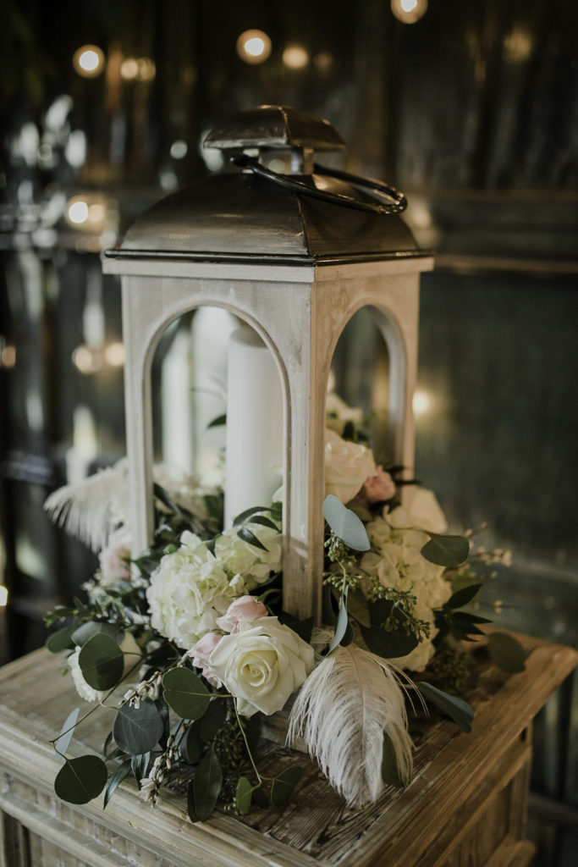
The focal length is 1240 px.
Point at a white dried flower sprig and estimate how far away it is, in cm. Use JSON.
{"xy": [157, 774], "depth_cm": 103.9}
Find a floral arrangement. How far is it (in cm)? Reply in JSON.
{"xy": [250, 650], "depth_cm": 106.3}
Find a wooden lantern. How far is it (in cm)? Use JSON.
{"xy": [280, 296], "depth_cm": 109.7}
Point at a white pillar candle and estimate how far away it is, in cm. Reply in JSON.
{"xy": [252, 426], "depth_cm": 120.7}
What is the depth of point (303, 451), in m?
1.111
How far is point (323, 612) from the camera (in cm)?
115.4
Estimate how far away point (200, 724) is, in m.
1.082
